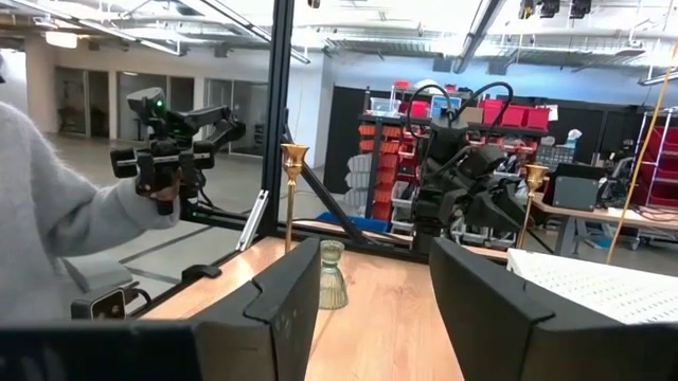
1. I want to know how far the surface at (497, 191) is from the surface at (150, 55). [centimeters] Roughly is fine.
Just about 571 centimeters.
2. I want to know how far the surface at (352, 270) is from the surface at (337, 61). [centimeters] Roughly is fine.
Just about 475 centimeters.
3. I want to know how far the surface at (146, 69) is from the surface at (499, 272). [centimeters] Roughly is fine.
Just about 599 centimeters.
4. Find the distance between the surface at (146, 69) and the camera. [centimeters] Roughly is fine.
Looks like 498 centimeters.
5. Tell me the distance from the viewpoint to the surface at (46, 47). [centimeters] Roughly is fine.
Close to 479 centimeters.
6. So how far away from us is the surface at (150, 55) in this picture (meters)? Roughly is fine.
Close to 4.95 meters.
